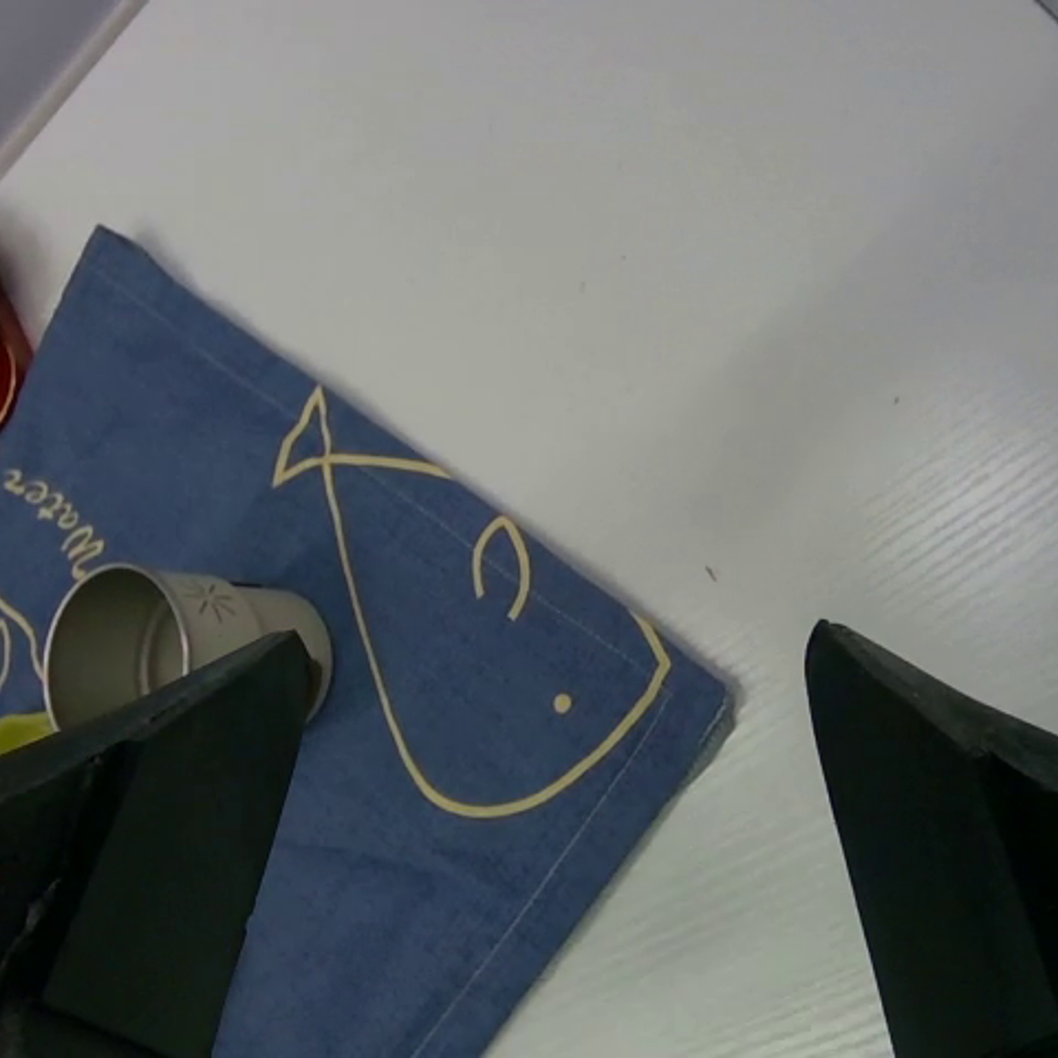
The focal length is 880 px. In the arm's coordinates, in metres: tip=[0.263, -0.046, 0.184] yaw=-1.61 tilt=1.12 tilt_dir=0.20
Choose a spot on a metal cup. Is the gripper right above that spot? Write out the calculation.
Metal cup: at (133, 627)
Spot straight below the gripper: (789, 672)
Offset right in the picture ≈ -0.249 m
Offset up in the picture ≈ 0.022 m
Picture right, in the arm's axes = (cos(yaw), sin(yaw)) = (cos(-1.61), sin(-1.61)) = (-0.039, -0.999)
Picture up, in the arm's axes = (-sin(yaw), cos(yaw)) = (0.999, -0.039)
Move = offset right * picture right + offset up * picture up = -0.249 * (-0.039, -0.999) + 0.022 * (0.999, -0.039) = (0.032, 0.248) m
New position = tip + move = (0.263, -0.046) + (0.032, 0.248) = (0.295, 0.202) m
Distance to move = sqrt(0.032^2 + 0.248^2) = 0.250 m
Lined up (within 0.02 m)? 0.250 >= 0.02, so no
